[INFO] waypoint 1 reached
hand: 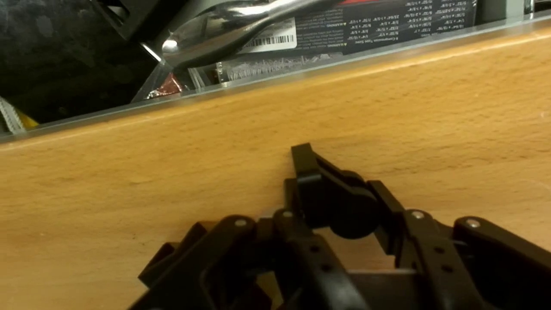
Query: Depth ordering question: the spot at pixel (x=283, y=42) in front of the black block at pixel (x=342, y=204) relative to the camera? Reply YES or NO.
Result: NO
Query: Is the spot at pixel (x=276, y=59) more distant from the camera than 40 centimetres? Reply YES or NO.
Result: NO
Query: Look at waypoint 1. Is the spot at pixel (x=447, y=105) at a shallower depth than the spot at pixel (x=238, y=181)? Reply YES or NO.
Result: YES
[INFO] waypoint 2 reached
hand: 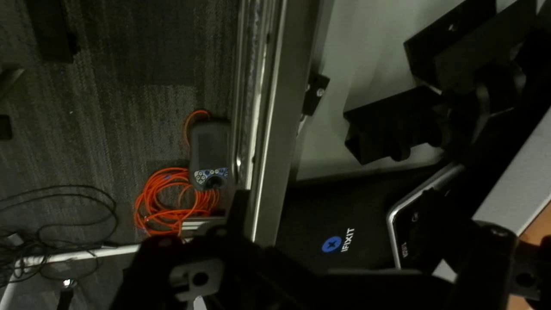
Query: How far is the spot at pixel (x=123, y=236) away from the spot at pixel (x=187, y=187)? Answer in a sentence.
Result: As the crow flies, the spot at pixel (x=123, y=236) to the spot at pixel (x=187, y=187) is 38.0 centimetres.
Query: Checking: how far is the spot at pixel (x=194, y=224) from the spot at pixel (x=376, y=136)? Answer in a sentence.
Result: Measured point to point, the spot at pixel (x=194, y=224) and the spot at pixel (x=376, y=136) are 123.7 centimetres apart.
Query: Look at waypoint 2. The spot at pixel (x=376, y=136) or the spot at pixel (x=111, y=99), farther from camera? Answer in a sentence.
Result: Looking at the spot at pixel (x=376, y=136) and the spot at pixel (x=111, y=99), the one further back is the spot at pixel (x=111, y=99).
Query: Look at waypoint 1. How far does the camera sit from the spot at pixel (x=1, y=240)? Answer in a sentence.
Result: The camera sees the spot at pixel (x=1, y=240) at a depth of 24.1 centimetres.
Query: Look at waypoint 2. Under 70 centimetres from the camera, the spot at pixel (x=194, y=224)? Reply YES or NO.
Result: NO
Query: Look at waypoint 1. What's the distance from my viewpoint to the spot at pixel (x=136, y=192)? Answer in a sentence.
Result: The spot at pixel (x=136, y=192) sits 20.0 centimetres from the camera.
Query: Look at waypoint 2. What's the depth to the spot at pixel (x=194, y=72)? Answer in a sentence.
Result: The camera is separated from the spot at pixel (x=194, y=72) by 105.7 centimetres.
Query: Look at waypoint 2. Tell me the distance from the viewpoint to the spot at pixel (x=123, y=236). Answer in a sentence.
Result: The depth at the spot at pixel (x=123, y=236) is 138.8 centimetres.
